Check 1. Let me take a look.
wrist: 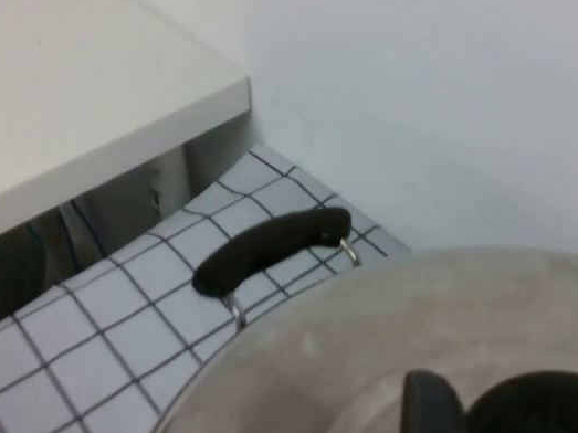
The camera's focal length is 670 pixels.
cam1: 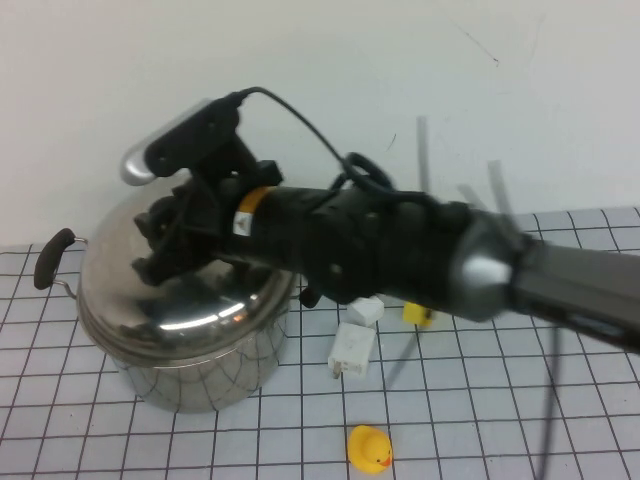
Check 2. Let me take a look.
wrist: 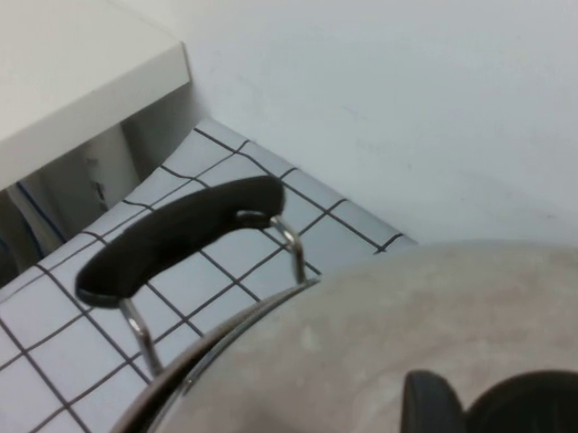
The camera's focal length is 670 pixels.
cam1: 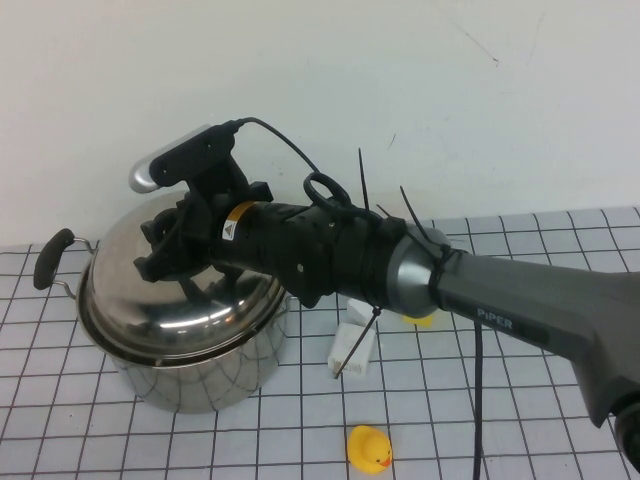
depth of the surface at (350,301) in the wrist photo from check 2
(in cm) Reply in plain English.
20.3 cm.
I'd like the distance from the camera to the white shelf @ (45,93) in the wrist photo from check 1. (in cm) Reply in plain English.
I'd estimate 56.0 cm.
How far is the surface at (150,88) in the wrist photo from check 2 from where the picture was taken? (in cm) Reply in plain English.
52.5 cm from the camera.
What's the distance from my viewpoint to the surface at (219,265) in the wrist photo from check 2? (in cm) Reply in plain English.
About 45.4 cm.
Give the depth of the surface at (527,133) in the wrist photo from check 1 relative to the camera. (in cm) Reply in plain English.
The camera is 40.0 cm from the surface at (527,133) in the wrist photo from check 1.
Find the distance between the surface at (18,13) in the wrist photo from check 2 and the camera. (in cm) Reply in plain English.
55.5 cm, roughly.
